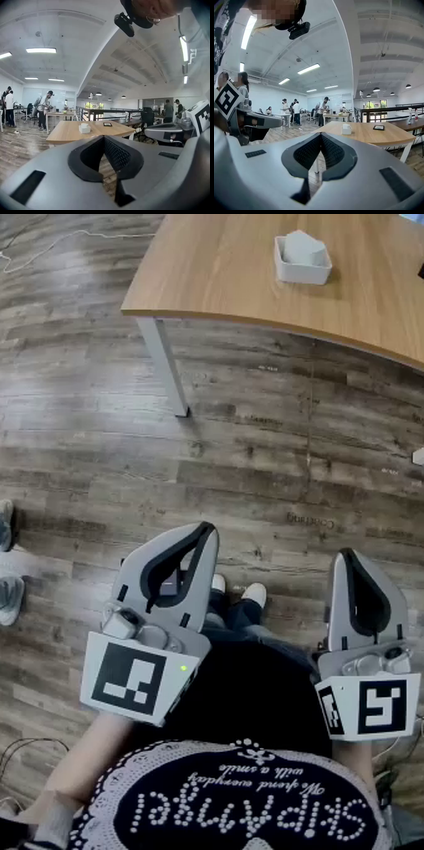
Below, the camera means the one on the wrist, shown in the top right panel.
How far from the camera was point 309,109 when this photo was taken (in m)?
6.34

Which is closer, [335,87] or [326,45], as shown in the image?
[326,45]

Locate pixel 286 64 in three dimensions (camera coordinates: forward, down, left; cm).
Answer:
(299.3, -234.8, 188.9)

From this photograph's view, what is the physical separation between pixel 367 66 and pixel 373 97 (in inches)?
141.55

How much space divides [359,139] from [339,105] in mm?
5261

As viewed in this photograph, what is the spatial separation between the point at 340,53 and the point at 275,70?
4.04m

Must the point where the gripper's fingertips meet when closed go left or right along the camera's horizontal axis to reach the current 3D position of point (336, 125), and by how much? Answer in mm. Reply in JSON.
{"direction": "right", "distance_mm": 308}

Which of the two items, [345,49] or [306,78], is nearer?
[345,49]

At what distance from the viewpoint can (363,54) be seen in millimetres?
2160

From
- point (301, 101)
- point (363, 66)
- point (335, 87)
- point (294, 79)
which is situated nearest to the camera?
point (363, 66)

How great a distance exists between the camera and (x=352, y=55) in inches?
38.34

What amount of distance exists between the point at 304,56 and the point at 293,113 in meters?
3.59

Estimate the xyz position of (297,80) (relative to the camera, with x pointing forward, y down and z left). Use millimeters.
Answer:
(5217, -2223, 1988)

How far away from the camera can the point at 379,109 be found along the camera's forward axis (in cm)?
99.4

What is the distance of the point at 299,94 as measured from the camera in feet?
21.58

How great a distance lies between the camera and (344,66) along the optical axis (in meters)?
3.39

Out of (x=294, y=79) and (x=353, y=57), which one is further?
(x=294, y=79)

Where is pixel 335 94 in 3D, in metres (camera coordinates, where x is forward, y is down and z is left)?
(5.650, -0.983, -1.558)

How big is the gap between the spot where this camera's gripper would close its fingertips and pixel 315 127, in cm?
334.9

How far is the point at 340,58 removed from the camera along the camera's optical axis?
271.6 centimetres

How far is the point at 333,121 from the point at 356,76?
1803 mm

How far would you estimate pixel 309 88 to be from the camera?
6.57 meters

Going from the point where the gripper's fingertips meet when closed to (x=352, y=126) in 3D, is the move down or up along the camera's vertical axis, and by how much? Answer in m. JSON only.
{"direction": "down", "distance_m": 0.304}

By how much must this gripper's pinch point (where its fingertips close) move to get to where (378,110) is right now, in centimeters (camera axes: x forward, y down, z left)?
(89.0, 6.7, -124.8)

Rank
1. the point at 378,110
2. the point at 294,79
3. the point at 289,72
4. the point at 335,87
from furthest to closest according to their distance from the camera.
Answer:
the point at 335,87, the point at 294,79, the point at 289,72, the point at 378,110

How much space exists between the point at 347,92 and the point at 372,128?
17.020 ft

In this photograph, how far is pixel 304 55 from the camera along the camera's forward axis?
2.50m
